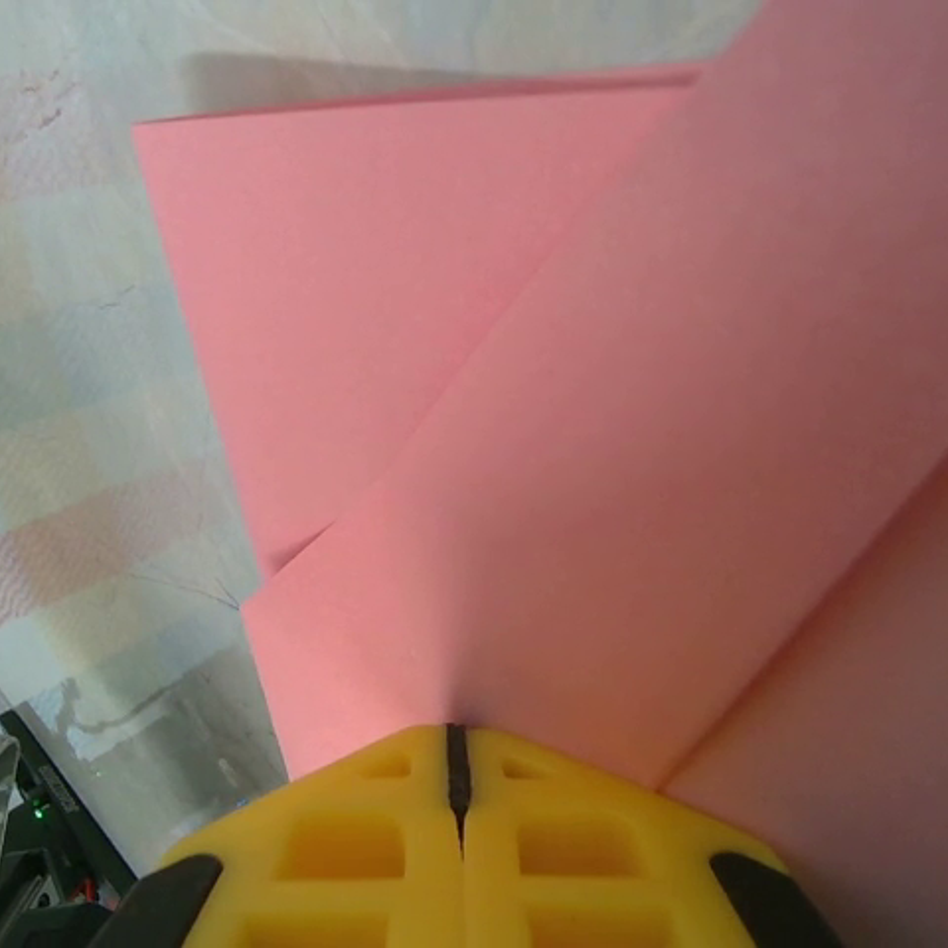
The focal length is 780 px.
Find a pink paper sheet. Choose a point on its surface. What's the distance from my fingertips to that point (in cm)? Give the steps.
Where the fingertips would meet: pixel (465, 769), depth ≈ 9.3 cm
Pink paper sheet: pixel (824, 265), depth ≈ 4.7 cm
Forward = object depth - fingertip depth = 4.7 - 9.3 = -4.6 cm
Right of the fingertips ≈ 2.1 cm
Down from the fingertips ≈ -4.8 cm
Total distance = sqrt(forward^2 + right^2 + down^2) = sqrt((-4.6)^2 + 2.1^2 + (-4.8)^2) = 7.0 cm
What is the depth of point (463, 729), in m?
0.09
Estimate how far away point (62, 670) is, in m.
0.29
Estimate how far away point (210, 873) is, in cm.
6.1
